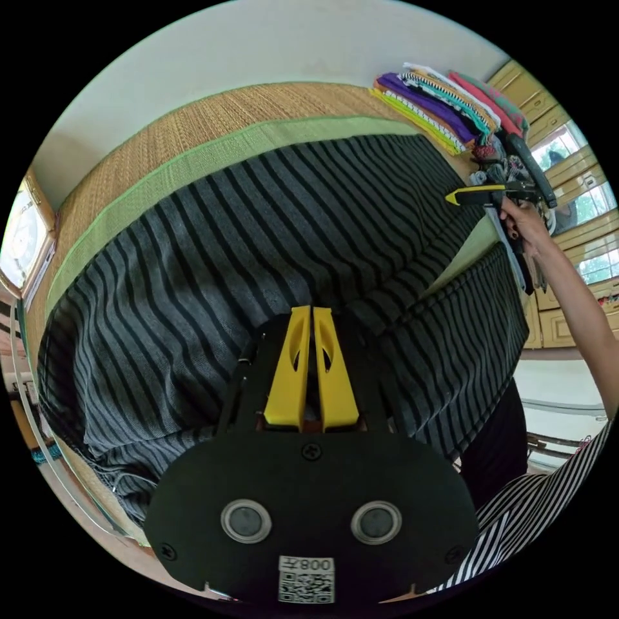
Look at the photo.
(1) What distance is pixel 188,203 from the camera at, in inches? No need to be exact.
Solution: about 7 inches
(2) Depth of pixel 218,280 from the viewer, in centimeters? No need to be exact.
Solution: about 18 centimeters
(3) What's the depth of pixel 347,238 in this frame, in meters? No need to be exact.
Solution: about 0.21 meters
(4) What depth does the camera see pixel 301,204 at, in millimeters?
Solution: about 203 millimeters
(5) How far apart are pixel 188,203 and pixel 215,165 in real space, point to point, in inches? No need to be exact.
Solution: about 4 inches
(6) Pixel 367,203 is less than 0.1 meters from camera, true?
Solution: no
